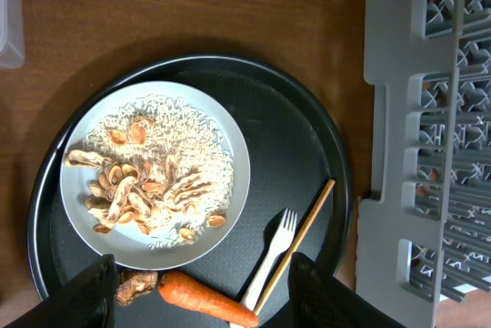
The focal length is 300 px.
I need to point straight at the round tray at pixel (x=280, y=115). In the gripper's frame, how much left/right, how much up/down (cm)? 8.8 centimeters to the right, 2.8 centimeters down
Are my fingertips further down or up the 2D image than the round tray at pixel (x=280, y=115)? down
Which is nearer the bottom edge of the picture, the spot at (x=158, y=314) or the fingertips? the spot at (x=158, y=314)
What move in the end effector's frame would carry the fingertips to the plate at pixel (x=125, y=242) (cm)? 8.1 centimeters to the left, 13.2 centimeters down, 16.4 centimeters forward
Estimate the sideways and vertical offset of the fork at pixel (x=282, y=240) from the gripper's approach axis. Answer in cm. 9.3 centimeters to the right, 16.6 centimeters down
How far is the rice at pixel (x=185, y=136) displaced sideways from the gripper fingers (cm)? 2.0 centimeters to the left
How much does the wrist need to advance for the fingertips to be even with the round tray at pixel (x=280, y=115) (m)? 0.264 meters
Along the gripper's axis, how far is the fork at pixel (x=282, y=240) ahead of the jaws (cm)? 20.9 centimeters
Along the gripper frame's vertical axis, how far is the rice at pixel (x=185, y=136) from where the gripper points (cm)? 3.4 centimeters down
